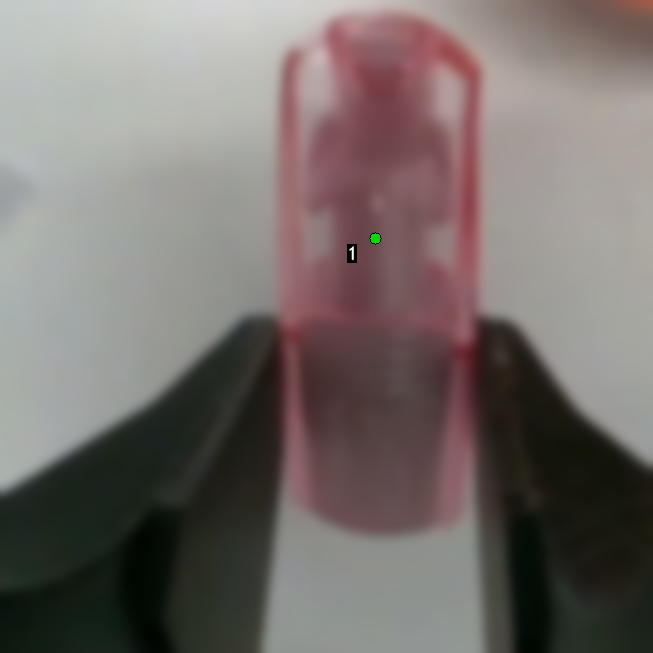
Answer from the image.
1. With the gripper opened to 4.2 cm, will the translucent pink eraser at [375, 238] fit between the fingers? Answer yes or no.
yes
